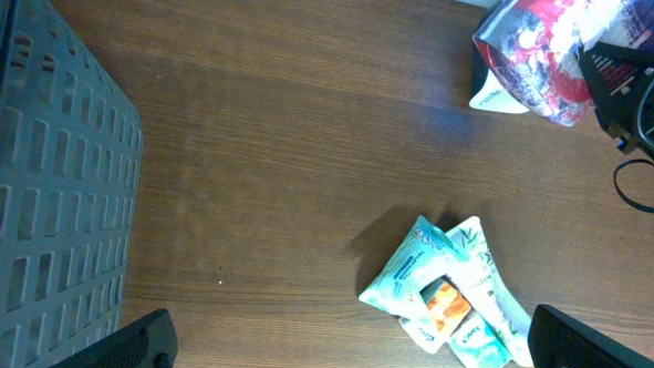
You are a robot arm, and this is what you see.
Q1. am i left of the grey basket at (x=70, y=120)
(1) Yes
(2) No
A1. 2

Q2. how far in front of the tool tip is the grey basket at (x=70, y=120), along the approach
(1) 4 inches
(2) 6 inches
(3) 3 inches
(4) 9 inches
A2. 2

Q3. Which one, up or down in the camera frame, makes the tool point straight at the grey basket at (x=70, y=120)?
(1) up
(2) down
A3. 1

